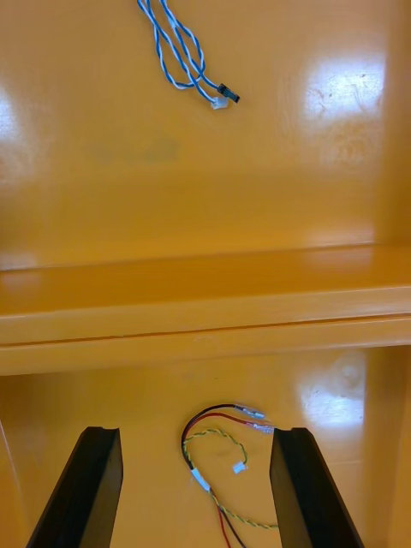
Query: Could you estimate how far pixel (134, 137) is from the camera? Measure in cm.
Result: 19.2 centimetres
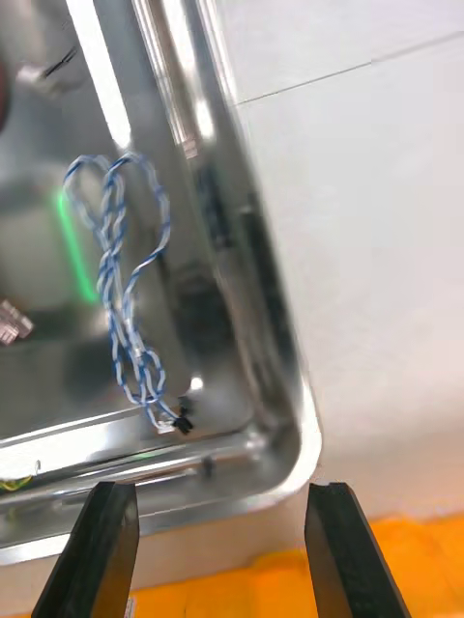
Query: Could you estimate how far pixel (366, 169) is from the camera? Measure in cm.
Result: 18.4 centimetres
